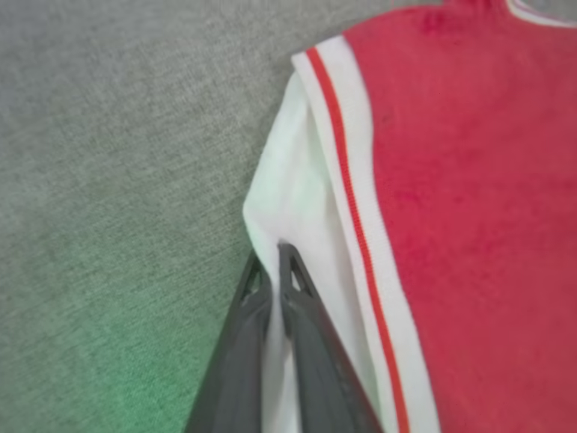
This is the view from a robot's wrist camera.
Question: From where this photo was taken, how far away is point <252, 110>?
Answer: About 10.5 cm

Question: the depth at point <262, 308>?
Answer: About 7.6 cm

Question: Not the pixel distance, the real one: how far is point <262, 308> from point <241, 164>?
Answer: About 5.1 cm

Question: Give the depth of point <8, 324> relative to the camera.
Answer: About 9.1 cm

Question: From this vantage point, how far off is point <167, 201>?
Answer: About 10.0 cm

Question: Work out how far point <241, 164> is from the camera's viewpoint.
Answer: About 10.4 cm

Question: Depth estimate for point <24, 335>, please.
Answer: About 9.2 cm

